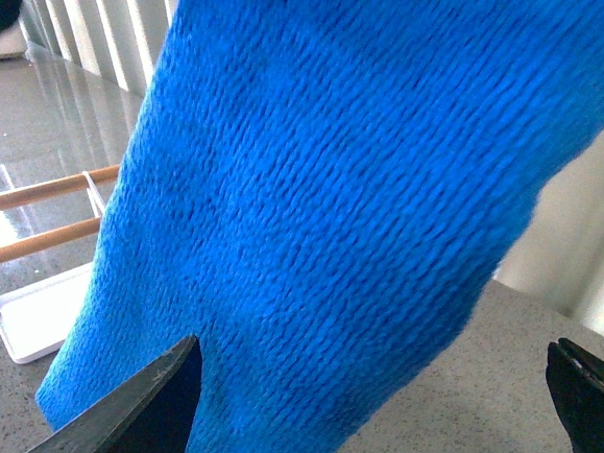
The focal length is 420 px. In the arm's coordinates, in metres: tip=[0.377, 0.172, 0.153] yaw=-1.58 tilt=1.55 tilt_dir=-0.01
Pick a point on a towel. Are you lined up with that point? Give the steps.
Towel: at (344, 209)
Spot straight below the gripper: (366, 348)
Error right in the image ~ -0.008 m
Error up in the image ~ 0.003 m
Image right, in the arm's axes = (cos(yaw), sin(yaw)) = (cos(-1.58), sin(-1.58)) = (-0.009, -1.000)
Image up, in the arm's axes = (-sin(yaw), cos(yaw)) = (1.000, -0.009)
Move = error right * image right + error up * image up = -0.008 * (-0.009, -1.000) + 0.003 * (1.000, -0.009) = (0.003, 0.008) m
Goal = tip + move = (0.377, 0.172) + (0.003, 0.008) = (0.380, 0.180) m
Distance to move = sqrt(0.003**2 + 0.008**2) = 0.009 m
Lined up (within 0.02 m)? 0.009 < 0.02, so yes
